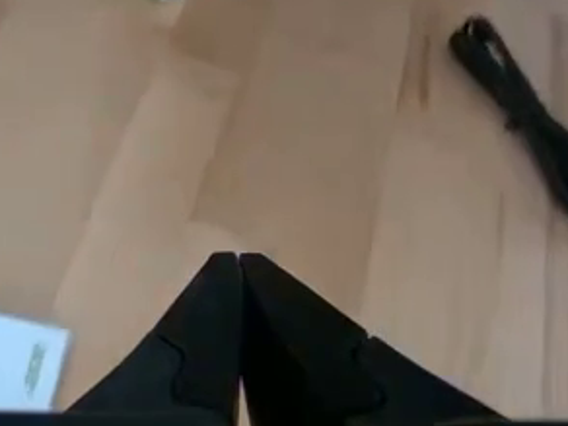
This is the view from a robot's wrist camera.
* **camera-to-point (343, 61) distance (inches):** 15.6
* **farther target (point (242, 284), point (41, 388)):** point (41, 388)
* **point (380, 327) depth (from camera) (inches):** 12.9
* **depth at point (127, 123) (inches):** 13.2
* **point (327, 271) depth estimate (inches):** 13.1
